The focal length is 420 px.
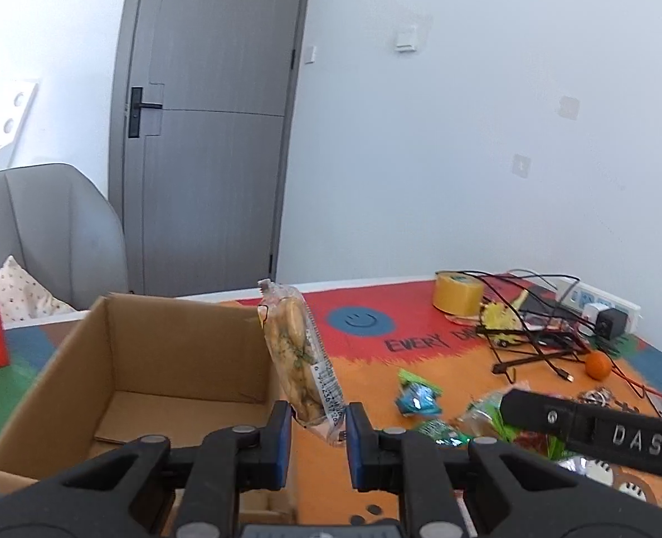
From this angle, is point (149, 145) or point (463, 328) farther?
point (149, 145)

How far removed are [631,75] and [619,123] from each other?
119 mm

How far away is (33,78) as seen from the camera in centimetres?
130.2

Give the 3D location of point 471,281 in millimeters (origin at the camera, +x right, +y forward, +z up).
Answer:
(225, 642, -17)

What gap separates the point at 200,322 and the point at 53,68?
1741 millimetres

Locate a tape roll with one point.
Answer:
[458, 294]

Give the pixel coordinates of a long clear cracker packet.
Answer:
(297,355)

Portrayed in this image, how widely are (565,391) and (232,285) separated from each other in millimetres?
1915

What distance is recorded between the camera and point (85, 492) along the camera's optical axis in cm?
5.9

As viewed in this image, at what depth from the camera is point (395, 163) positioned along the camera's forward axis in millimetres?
1370

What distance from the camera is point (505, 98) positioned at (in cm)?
96.1

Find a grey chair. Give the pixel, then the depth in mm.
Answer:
[50, 230], 780 mm

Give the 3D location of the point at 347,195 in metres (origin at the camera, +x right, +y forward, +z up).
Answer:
(0.067, 1.629, 0.292)

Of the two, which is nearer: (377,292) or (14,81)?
(377,292)

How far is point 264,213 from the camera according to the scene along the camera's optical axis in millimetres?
2140

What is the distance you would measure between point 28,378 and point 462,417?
43.2 centimetres

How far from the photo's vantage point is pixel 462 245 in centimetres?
114.4

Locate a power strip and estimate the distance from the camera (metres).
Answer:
[603, 305], 0.649 metres

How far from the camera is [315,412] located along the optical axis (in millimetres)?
139

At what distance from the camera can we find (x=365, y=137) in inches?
59.28

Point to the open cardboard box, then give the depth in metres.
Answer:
(146, 379), 0.338 metres

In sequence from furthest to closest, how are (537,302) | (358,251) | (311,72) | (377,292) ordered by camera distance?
(311,72)
(358,251)
(537,302)
(377,292)
